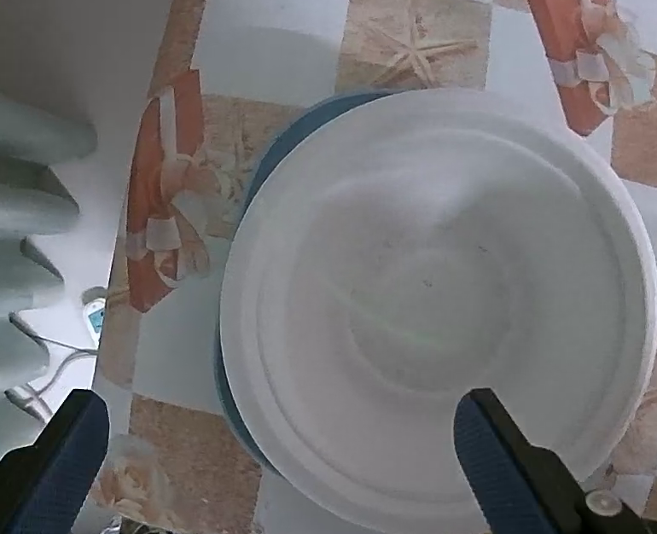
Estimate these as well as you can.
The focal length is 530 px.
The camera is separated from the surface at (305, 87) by 210 mm.
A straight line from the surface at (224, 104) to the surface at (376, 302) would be 105 mm long.
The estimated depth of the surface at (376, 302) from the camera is 183 mm.
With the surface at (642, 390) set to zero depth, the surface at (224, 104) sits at 67 mm.
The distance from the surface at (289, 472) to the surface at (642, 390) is 115 mm.
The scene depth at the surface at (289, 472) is 147 mm.
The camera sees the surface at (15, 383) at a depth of 795 mm.
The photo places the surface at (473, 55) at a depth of 211 mm.
